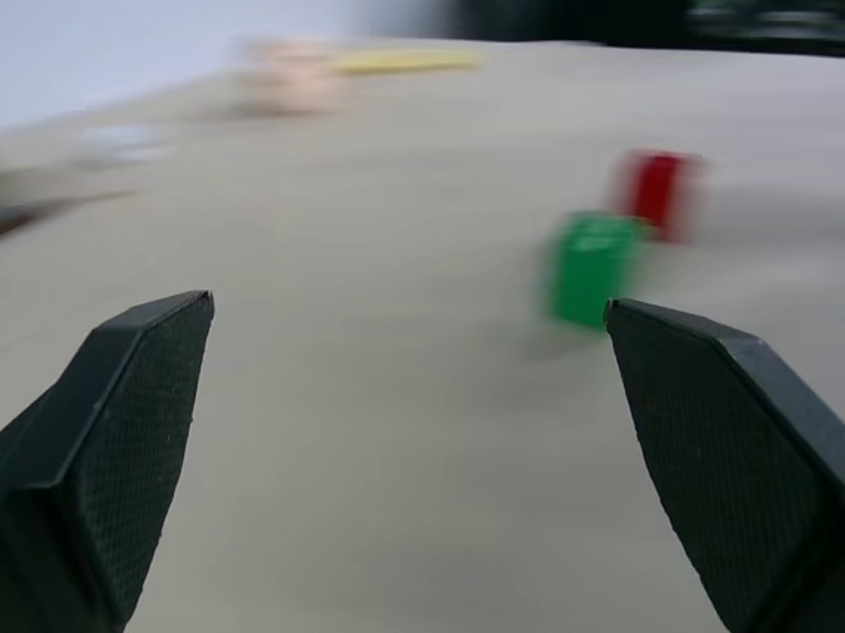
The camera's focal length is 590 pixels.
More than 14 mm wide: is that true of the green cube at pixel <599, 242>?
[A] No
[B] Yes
B
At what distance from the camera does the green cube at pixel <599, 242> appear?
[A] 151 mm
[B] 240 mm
B
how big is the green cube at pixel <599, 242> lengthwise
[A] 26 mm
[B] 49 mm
B
